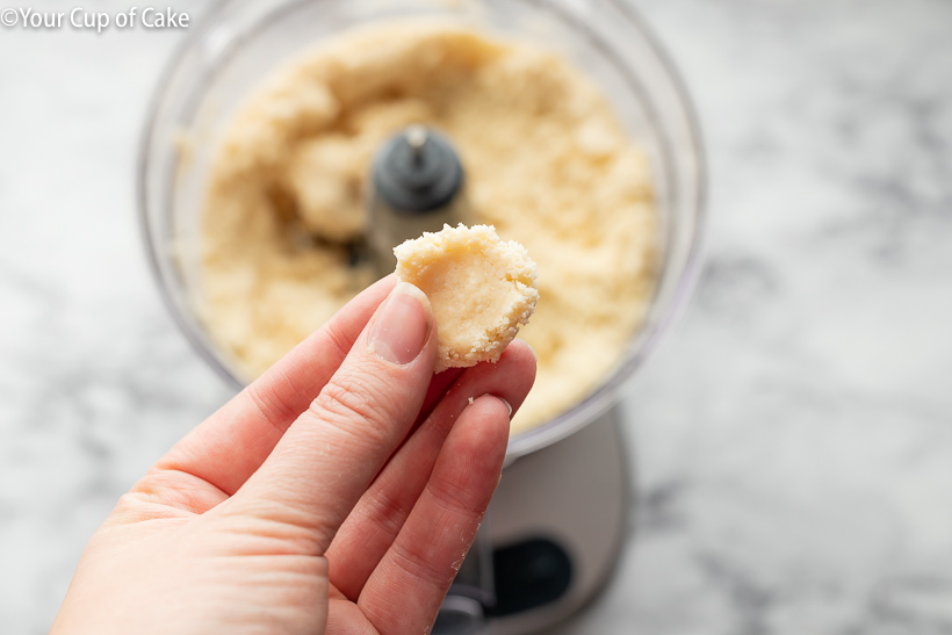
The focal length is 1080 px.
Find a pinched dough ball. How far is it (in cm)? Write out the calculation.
Pixel: (471, 289)
Endpoints: (441, 231), (502, 353)
Size in the image = √((502 - 441)² + (353 - 231)²) = 136 px
Physical size ≈ 3.2 cm
Distance from the camera = focal length × physical size / size in the image = 1080 × 3.2 / 136 = 25.4 cm
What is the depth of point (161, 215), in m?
0.36
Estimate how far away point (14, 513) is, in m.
0.38
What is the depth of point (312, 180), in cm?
37.6
